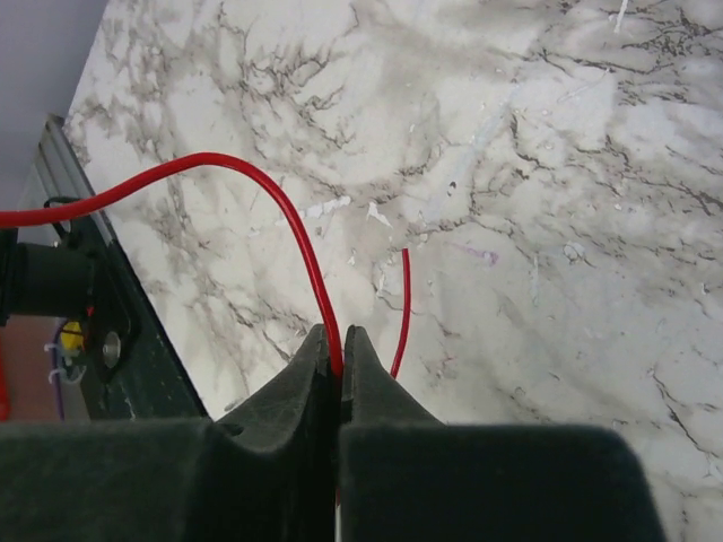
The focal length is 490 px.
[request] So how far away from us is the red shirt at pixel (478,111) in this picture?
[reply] I don't see any red shirt in this image.
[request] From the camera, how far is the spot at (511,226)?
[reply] 198 mm
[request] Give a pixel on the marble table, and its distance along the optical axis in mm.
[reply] (613,226), 173 mm
